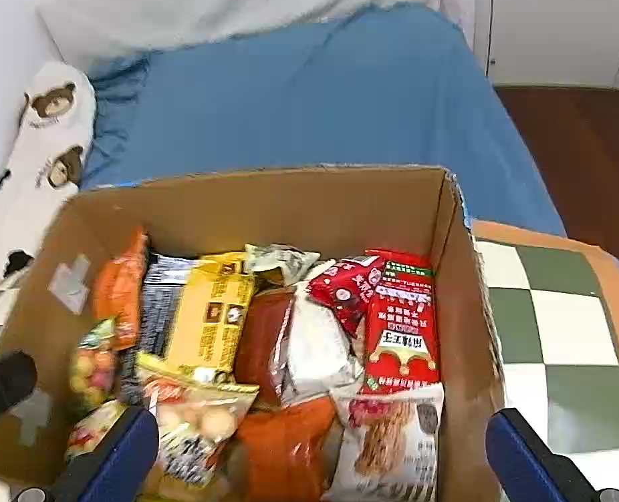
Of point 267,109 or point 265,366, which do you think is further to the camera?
point 267,109

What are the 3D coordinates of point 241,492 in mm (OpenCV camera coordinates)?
(-49, 168, 252)

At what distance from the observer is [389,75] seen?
3.489ft

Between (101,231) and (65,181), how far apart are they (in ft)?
2.943

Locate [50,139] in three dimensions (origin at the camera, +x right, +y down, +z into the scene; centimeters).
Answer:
(-82.9, -37.8, 110.9)

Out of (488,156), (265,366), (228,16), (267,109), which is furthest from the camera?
(228,16)

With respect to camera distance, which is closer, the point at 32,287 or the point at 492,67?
the point at 32,287

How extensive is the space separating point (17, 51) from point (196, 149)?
3.175 ft

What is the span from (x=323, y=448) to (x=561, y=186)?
1.440m

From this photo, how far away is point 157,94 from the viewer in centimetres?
124.2

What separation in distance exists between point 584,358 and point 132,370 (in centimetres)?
37.4

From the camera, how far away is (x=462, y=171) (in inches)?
32.78

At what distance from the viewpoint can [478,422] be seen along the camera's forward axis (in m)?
0.206

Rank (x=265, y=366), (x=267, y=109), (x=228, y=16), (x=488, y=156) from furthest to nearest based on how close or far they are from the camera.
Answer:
(x=228, y=16)
(x=267, y=109)
(x=488, y=156)
(x=265, y=366)

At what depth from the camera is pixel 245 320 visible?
320 mm

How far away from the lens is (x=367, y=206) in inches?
12.55

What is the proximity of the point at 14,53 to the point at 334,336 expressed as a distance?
1629 millimetres

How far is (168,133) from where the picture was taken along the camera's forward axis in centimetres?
110.9

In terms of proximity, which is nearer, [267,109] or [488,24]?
[267,109]

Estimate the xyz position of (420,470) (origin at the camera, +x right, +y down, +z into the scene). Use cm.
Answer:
(7.1, 13.9, 22.9)

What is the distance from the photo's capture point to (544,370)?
283 millimetres

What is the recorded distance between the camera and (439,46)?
112.2 centimetres

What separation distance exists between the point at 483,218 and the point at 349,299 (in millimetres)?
556
